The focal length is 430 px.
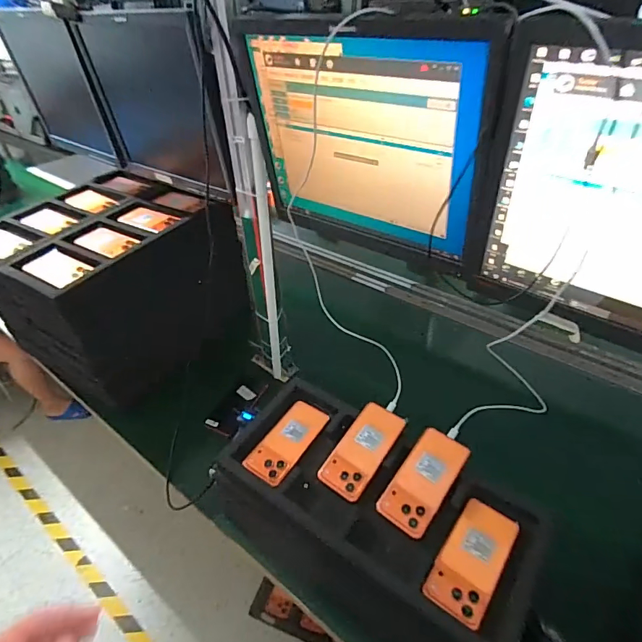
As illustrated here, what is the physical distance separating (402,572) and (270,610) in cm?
87.3

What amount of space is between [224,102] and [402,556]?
2.449ft

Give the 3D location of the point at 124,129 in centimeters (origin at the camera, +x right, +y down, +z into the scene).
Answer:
(-43.6, -42.4, 93.4)

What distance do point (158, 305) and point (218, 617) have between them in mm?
1026

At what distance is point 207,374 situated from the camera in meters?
0.96

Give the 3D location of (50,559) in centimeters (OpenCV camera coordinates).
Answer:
(-89.7, 78.9, 141.6)

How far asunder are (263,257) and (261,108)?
29.5cm

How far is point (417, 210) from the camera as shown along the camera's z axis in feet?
1.88

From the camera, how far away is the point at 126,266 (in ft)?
2.78

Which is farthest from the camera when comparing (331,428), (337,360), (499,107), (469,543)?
(337,360)

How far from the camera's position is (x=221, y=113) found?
0.71 metres

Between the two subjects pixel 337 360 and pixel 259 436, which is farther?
pixel 337 360

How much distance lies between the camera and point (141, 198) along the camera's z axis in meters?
1.09

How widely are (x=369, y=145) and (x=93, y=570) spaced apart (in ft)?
5.11

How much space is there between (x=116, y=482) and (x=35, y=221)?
989 mm

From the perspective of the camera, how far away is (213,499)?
818mm

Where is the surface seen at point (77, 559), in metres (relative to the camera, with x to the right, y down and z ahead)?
(-0.811, 0.794, 1.422)

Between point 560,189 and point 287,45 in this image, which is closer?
point 560,189

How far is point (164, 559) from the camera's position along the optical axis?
1392 millimetres

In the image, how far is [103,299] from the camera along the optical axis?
84.0 centimetres

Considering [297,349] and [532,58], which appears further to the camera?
[297,349]

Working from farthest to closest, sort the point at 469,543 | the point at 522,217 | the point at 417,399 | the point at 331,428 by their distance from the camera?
the point at 417,399
the point at 331,428
the point at 469,543
the point at 522,217

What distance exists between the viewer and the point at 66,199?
1.10m
